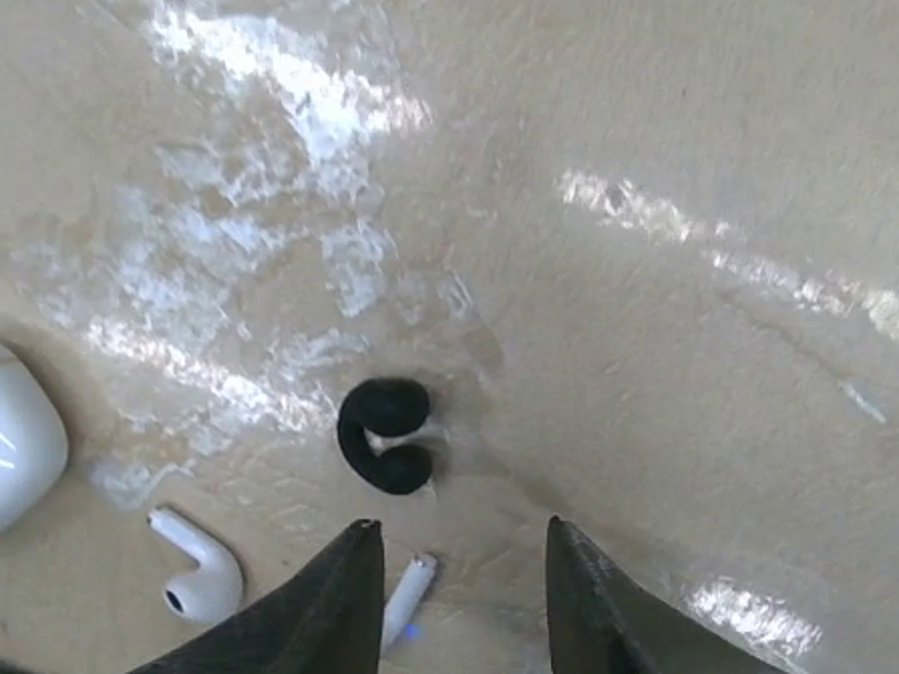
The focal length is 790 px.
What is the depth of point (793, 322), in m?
0.167
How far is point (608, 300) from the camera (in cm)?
17.2
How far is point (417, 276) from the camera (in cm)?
17.7
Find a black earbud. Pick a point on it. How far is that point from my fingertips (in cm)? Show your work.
Where the fingertips would meet: pixel (463, 538), depth: about 14.9 cm
Black earbud: pixel (389, 405), depth: about 17.7 cm
Ahead = object depth - fingertip depth = 17.7 - 14.9 = 2.8 cm
Right of the fingertips: about -1.7 cm
Down from the fingertips: about -2.6 cm
Total distance = sqrt(ahead^2 + right^2 + down^2) = sqrt(2.8^2 + (-1.7)^2 + (-2.6)^2) = 4.2 cm
